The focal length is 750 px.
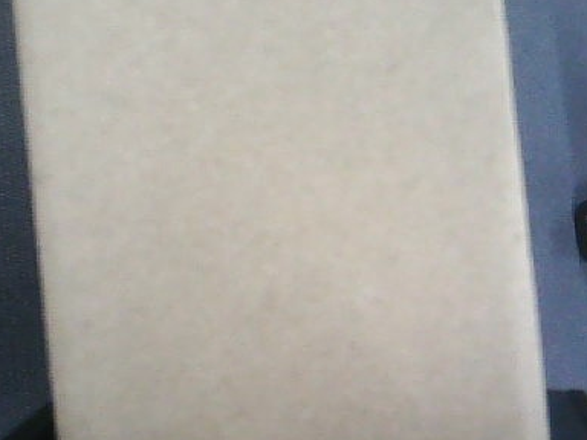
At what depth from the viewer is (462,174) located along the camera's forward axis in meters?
0.077

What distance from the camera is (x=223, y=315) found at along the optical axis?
0.250 ft

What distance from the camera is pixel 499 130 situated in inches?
3.06

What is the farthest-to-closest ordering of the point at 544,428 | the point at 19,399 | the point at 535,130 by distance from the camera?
the point at 535,130 > the point at 19,399 > the point at 544,428

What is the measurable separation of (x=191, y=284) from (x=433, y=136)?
0.095ft

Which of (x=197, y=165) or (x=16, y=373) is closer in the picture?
(x=197, y=165)

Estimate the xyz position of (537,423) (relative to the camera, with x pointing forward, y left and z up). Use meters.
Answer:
(0.074, -0.024, -0.020)

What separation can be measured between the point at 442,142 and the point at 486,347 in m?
0.021

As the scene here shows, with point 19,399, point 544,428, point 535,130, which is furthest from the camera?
point 535,130

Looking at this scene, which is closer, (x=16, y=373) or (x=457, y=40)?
(x=457, y=40)

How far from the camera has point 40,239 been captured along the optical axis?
0.079 metres

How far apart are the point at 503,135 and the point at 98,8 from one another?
1.71 inches

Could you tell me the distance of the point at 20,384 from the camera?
0.874 feet

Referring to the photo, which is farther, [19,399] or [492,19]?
[19,399]

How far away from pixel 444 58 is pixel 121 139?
0.034 meters

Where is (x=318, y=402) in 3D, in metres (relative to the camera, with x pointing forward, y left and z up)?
(0.075, -0.003, -0.018)

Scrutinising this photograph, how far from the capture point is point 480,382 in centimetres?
7.4

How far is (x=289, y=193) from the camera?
0.077 m

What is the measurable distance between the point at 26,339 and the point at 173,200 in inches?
8.37

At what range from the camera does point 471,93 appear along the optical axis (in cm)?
7.8

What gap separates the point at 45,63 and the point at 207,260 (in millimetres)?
26

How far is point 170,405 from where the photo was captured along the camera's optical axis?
0.076m

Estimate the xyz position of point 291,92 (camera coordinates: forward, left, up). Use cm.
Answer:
(7.8, 0.0, 1.3)
